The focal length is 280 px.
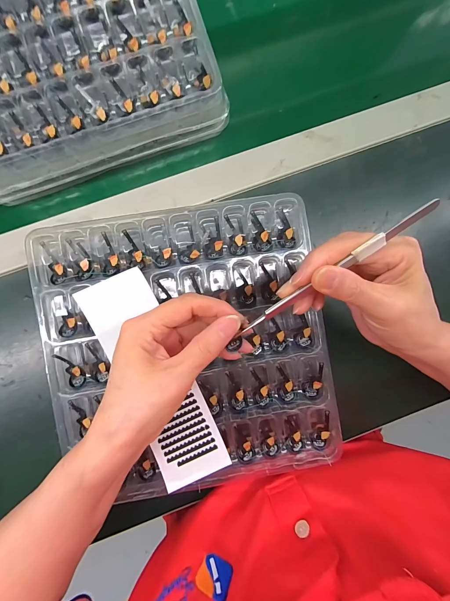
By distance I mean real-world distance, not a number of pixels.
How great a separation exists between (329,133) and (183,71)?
16.7 cm

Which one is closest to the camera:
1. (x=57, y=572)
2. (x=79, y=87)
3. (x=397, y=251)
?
(x=397, y=251)

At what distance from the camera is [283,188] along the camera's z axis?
31.5 cm

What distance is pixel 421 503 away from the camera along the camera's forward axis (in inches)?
8.84

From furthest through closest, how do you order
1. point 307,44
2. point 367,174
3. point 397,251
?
point 307,44 > point 367,174 > point 397,251

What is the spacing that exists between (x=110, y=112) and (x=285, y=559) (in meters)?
0.393

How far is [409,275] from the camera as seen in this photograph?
187 millimetres

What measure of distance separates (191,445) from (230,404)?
50 millimetres

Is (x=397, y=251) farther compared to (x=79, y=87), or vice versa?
(x=79, y=87)

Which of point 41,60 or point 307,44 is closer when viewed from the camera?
point 41,60

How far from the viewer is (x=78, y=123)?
0.257 meters

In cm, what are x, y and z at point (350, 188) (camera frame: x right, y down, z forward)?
(14.7, -13.1, 33.1)

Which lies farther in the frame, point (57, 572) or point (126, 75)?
point (126, 75)

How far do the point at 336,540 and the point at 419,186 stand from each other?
1.183 ft

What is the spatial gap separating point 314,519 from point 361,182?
0.340 m

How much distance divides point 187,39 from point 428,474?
444 millimetres

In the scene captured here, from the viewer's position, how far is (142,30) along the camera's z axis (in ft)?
0.834

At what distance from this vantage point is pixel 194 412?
0.838 ft

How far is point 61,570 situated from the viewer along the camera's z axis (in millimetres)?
222

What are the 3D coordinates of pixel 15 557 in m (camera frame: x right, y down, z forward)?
(-0.148, 0.181, 0.200)

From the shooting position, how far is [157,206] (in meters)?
0.309

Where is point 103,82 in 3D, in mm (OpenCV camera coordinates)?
(-108, -195, 254)

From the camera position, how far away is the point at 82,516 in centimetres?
20.6
